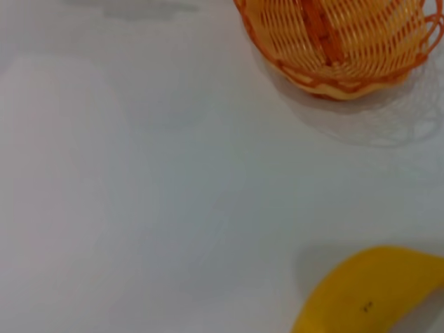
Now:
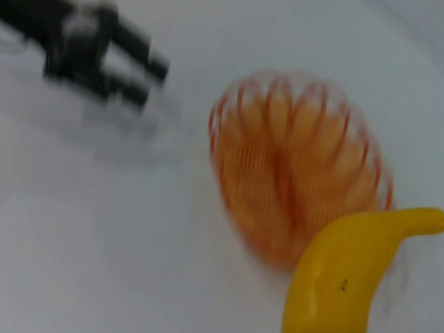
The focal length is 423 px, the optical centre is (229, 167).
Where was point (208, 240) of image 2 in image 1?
[235, 70]
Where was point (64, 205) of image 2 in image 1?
[77, 50]
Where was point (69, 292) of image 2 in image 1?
[95, 132]
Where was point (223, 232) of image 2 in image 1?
[251, 62]
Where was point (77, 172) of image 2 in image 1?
[85, 17]
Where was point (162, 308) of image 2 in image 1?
[193, 139]
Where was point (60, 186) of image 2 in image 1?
[70, 33]
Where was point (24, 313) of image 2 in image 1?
[53, 155]
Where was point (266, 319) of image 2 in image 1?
[304, 139]
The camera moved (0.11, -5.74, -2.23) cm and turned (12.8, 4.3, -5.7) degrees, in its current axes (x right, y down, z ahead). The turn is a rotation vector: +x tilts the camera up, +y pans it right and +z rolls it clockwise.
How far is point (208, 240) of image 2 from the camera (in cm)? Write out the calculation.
Match in image 1: (235, 70)
Lens distortion: small
Without the rotation = (235, 70) rotated by (-12.8, -4.3, 5.7) degrees = (208, 165)
Disparity in y = 165 - 240 = -75 px
Pixels from centre = 165 - 167 = -2 px
Depth = (focal length * move down - pixels from centre * move ahead) / disparity = (423 * (-5.74) - (-2) * (-2.23)) / (-75) = (-2428.02 - 4.46) / (-75) = -2432.48 / (-75) = 32.4 cm
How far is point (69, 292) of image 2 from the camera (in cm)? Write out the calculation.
Match in image 1: (95, 132)
Lens distortion: small
Without the rotation = (95, 132) rotated by (-12.8, -4.3, 5.7) degrees = (58, 212)
Disparity in y = 212 - 292 = -80 px
Pixels from centre = 212 - 167 = 45 px
Depth = (focal length * move down - pixels from centre * move ahead) / disparity = (423 * (-5.74) - 45 * (-2.23)) / (-80) = (-2428.02 - (-100.35)) / (-80) = -2327.67 / (-80) = 29.1 cm
